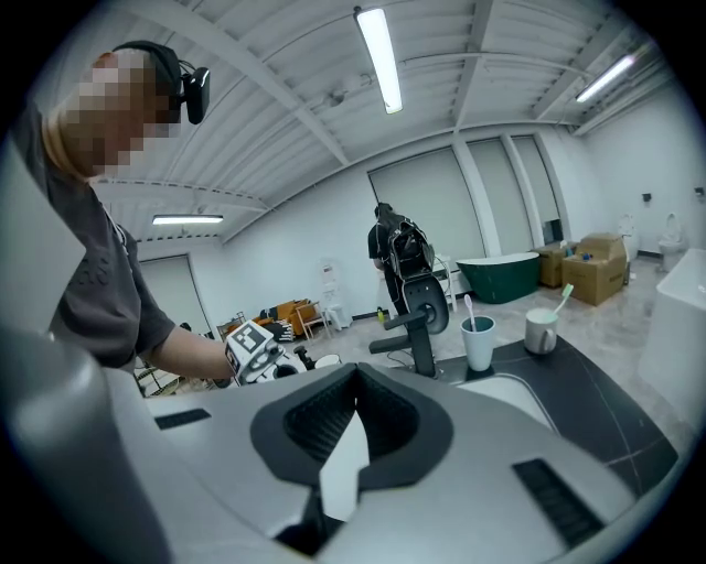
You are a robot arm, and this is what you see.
How far back from the lens is the spot at pixel <352, 223>? In meters, please. -> The spot at pixel <352, 223> sits about 2.84 metres away.
What distance is the spot at pixel <418, 196> from the camera at? In meters, please. -> The spot at pixel <418, 196> sits about 2.53 metres away.
How far into the scene is the spot at pixel <383, 307>, counting from the camera? In meters, please. -> Approximately 2.94 metres.
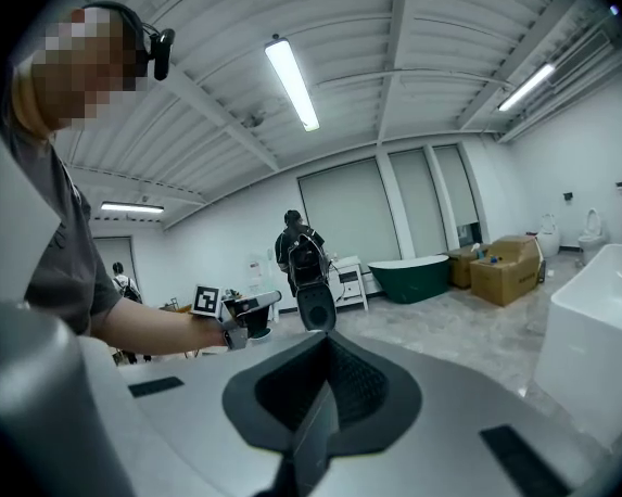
How far back from the lens is the spot at pixel <380, 112>? In meters, please. -> The spot at pixel <380, 112> sits about 1.85 metres away.
What distance is the spot at pixel <240, 196> from the camera at? In meters, please. -> The spot at pixel <240, 196> sits about 3.35 metres away.
How far into the scene is the spot at pixel <356, 194>, counting from the camera? In meters, please. -> Approximately 2.89 metres.
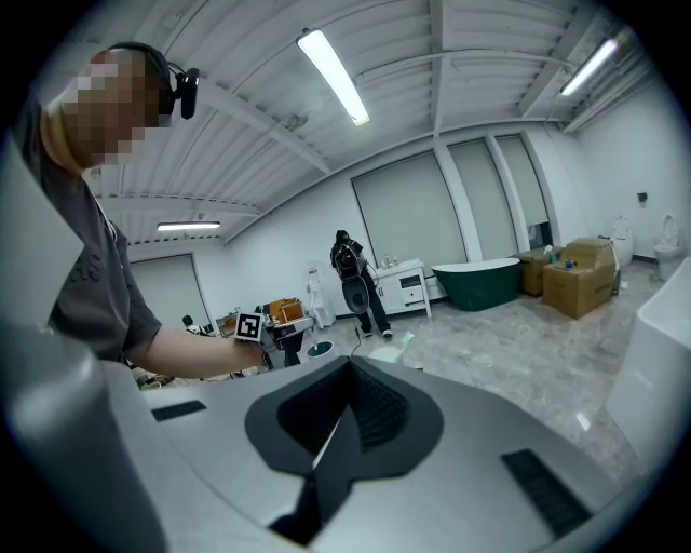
How far back from the lens is the spot at pixel <333, 173>? In meters, please. -> The spot at pixel <333, 173> sits about 2.58 metres away.
What distance is the spot at pixel <475, 219> from the camera at? In meters, please. -> The spot at pixel <475, 219> sits about 2.19 metres away.
How far into the scene is the spot at pixel <444, 244>, counting from the camera? In meters, please. -> Approximately 2.48 metres.
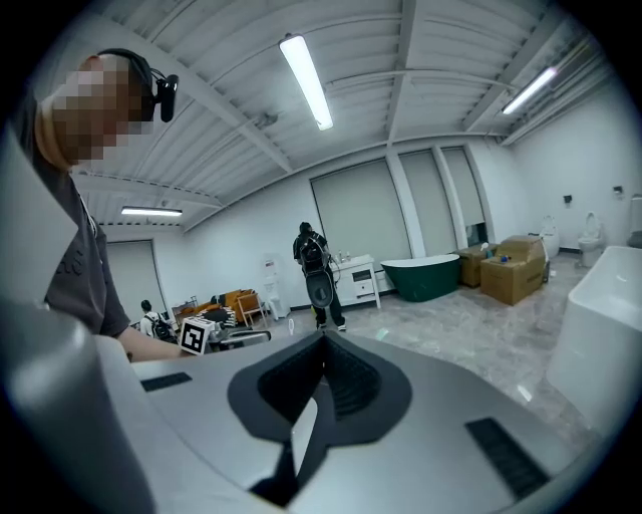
How far back from the lens is the spot at pixel <306, 209>? In meters, please. -> The spot at pixel <306, 209> sits about 2.87 metres away.
What distance is the spot at pixel <200, 149> from the camera at? In meters, please. -> The spot at pixel <200, 149> sits about 1.45 metres away.
How far into the scene is the spot at pixel <372, 252>, counting from the camera? In meters, please. -> Approximately 2.78 metres.
